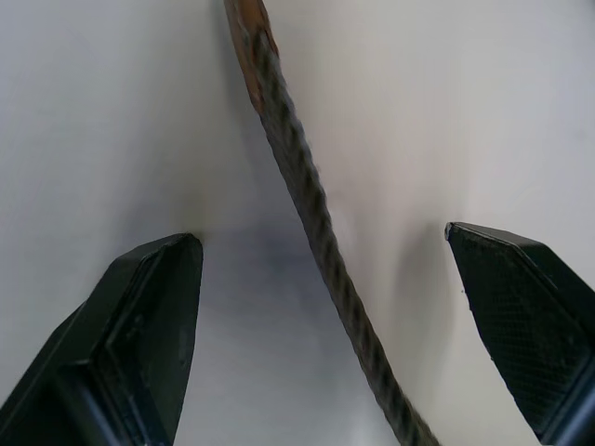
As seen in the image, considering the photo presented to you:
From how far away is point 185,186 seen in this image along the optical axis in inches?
3.61

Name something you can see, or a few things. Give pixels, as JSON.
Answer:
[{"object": "strap", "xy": [307, 200]}]

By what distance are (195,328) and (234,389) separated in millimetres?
19

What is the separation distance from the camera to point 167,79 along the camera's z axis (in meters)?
0.090

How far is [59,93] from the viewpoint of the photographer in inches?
3.40

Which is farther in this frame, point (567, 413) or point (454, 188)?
point (454, 188)

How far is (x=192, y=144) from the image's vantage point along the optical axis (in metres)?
0.091

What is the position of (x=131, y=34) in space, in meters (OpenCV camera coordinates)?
(-0.041, -0.046, 0.089)

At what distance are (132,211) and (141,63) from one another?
3.7 centimetres

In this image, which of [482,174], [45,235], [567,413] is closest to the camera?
[567,413]

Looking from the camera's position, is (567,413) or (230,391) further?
(230,391)

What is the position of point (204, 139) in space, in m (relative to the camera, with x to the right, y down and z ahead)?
(-0.023, -0.020, 0.091)

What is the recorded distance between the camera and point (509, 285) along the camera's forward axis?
0.241ft

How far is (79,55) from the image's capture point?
0.288 feet

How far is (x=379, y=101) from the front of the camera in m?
0.106

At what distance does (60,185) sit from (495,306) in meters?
0.103

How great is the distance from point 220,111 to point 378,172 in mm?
46

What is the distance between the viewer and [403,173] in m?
0.103
